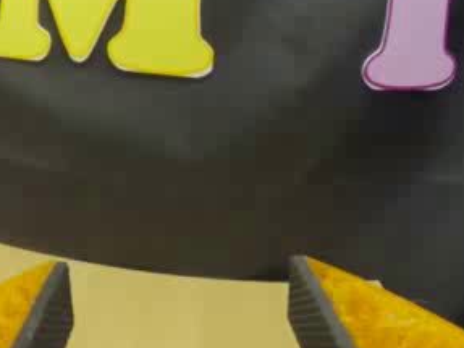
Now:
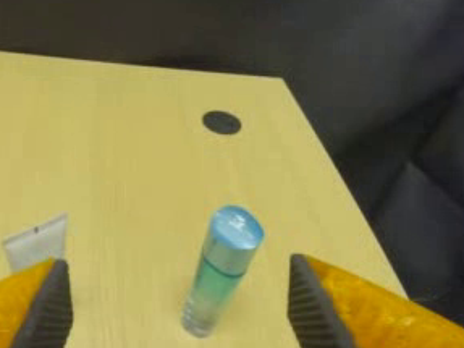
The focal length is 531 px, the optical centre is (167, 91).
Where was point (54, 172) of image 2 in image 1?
out of view
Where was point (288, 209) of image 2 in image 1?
out of view
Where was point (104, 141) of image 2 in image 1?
out of view
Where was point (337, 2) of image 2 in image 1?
[434, 204]
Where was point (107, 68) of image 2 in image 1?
[212, 283]
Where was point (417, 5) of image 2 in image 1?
out of view
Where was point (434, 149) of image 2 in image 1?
out of view
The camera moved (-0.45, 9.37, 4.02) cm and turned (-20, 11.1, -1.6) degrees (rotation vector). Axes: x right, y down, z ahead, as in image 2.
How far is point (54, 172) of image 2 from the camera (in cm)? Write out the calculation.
Match in image 1: out of view, so can't triangulate
Depth by eye ≈ 58.0 cm
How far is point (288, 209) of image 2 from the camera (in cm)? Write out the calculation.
Match in image 1: out of view, so can't triangulate
Depth by eye ≈ 59.6 cm
